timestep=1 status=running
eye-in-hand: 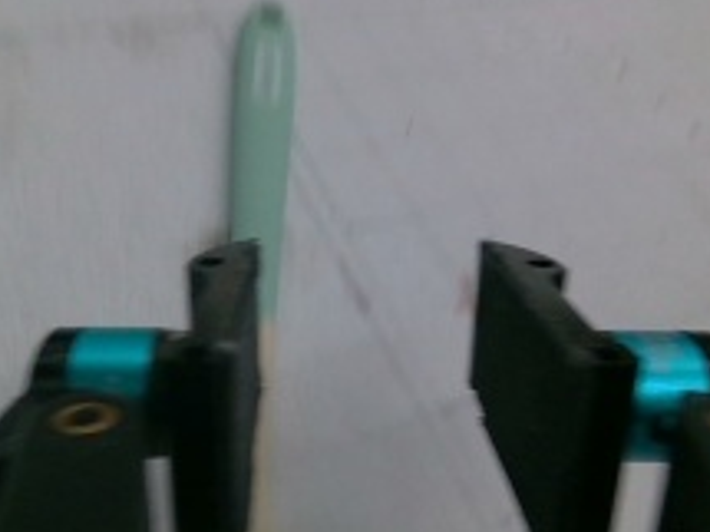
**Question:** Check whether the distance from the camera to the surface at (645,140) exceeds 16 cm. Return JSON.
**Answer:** {"value": true}

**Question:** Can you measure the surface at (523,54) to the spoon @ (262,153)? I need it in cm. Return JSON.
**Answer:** {"value_cm": 10.8}

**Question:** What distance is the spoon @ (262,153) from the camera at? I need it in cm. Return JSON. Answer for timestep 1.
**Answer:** {"value_cm": 17.9}

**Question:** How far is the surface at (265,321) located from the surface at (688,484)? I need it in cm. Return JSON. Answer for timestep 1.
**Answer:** {"value_cm": 9.8}

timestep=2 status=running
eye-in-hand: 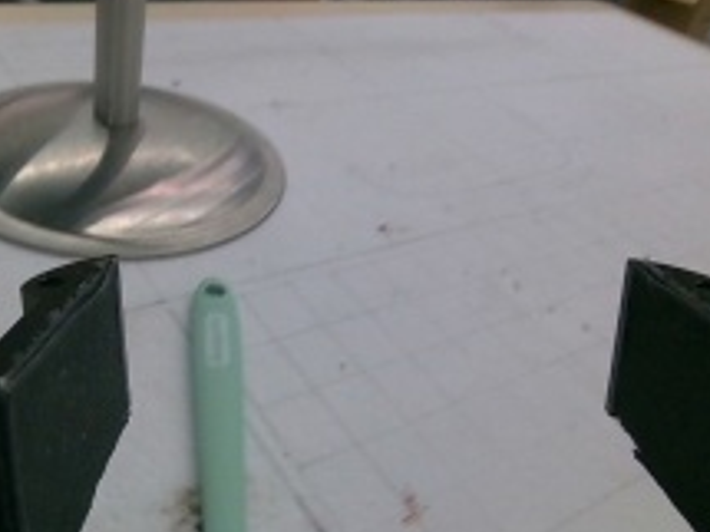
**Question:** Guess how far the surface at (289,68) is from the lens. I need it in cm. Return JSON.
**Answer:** {"value_cm": 43.2}

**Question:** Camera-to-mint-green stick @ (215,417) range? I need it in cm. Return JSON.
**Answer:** {"value_cm": 20.1}

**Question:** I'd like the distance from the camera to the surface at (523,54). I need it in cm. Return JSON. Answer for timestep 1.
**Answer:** {"value_cm": 24.0}

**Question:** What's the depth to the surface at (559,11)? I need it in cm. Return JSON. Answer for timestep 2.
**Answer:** {"value_cm": 68.3}

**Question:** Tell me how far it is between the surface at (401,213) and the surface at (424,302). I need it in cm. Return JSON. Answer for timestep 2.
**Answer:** {"value_cm": 6.1}

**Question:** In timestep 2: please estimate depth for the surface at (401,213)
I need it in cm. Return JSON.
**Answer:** {"value_cm": 32.1}

